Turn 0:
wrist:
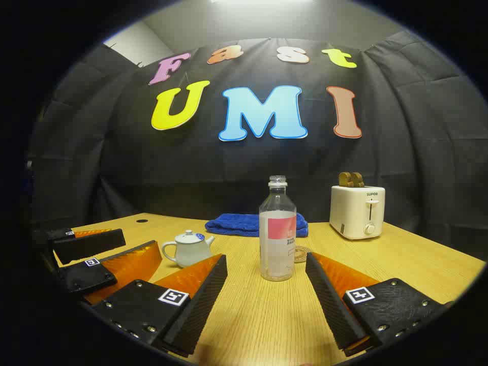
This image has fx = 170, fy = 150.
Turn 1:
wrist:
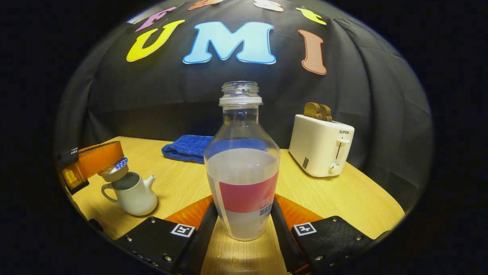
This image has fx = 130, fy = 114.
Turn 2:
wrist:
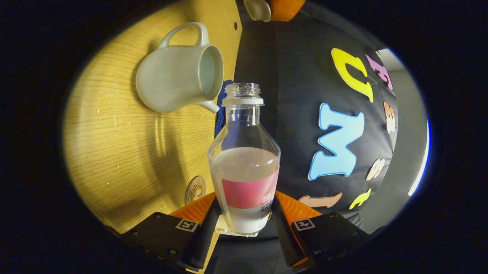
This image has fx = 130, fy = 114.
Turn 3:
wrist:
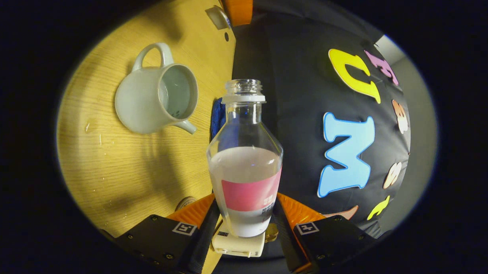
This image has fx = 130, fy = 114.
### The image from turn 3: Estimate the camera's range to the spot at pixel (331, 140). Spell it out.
Thirty-seven centimetres.

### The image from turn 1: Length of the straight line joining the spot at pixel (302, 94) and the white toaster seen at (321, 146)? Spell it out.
Twenty-eight centimetres.

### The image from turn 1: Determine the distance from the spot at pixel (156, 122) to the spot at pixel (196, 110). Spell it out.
Twenty centimetres.

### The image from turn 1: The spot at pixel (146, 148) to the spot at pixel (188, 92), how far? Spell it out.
Twenty-nine centimetres.

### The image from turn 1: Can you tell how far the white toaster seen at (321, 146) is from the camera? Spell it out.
Twenty-five centimetres.

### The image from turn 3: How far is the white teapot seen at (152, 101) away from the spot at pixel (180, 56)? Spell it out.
Nineteen centimetres.

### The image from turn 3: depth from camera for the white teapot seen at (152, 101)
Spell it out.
Eight centimetres.

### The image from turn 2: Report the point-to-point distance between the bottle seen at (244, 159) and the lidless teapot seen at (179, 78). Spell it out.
Eight centimetres.

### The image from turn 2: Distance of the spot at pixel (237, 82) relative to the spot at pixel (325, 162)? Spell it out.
Fifty-three centimetres.

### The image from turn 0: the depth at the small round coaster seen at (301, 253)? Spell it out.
Thirty-one centimetres.

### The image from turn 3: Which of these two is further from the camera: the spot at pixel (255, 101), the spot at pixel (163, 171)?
The spot at pixel (163, 171).

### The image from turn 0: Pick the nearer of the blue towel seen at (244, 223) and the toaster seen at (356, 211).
The toaster.

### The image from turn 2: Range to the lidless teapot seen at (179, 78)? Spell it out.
Seven centimetres.

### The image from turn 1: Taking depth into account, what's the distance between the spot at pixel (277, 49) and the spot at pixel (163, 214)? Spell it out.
Sixty-four centimetres.

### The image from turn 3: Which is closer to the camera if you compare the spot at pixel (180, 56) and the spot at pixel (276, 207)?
The spot at pixel (276, 207).

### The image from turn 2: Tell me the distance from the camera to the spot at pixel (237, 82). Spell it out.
Forty-one centimetres.

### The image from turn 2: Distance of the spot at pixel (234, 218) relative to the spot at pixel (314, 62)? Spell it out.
Sixty centimetres.

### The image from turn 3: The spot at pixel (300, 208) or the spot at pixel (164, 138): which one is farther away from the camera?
The spot at pixel (164, 138).

